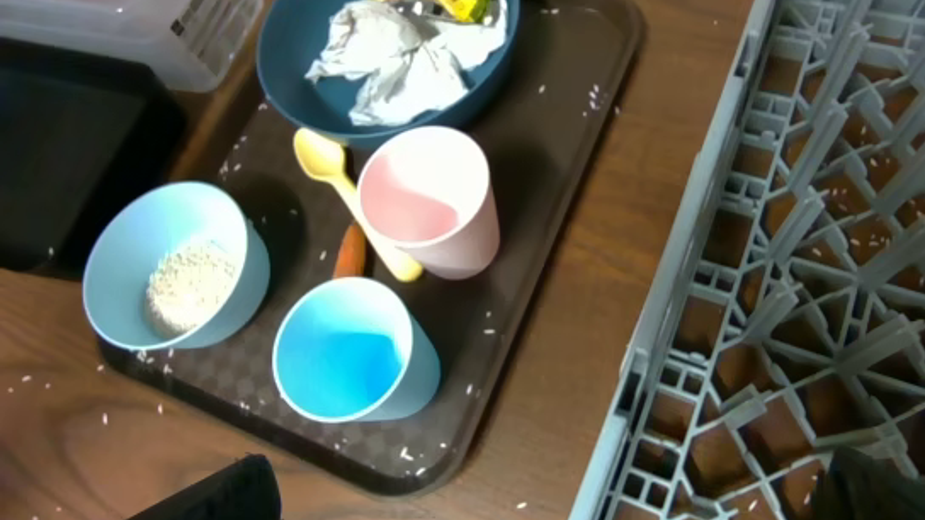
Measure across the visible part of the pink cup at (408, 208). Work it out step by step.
Physical span ≈ 7.6 cm
Opposite edges: (362, 216), (491, 194)
Apparent span = sqrt((491 - 362)^2 + (216 - 194)^2) = 131 px
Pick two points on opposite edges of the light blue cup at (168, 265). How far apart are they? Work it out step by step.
Physical span ≈ 12.0 cm
Opposite edges: (87, 265), (267, 265)
Apparent span = 267 - 87 = 180 px
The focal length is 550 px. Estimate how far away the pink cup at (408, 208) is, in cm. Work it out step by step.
Distance = focal length * physical span / apparent span = 550 * 7.6 / 131 = 31.9 cm
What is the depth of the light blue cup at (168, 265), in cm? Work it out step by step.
Distance = focal length * physical span / apparent span = 550 * 12.0 / 180 = 36.7 cm
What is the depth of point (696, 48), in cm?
41.8
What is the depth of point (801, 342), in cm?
32.7
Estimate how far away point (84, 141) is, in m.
0.471
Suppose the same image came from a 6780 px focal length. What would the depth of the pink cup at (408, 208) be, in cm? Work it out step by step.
Distance = focal length * physical span / apparent span = 6780 * 7.6 / 131 = 393.3 cm
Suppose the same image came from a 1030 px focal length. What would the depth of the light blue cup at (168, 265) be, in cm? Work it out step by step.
Distance = focal length * physical span / apparent span = 1030 * 12.0 / 180 = 68.7 cm
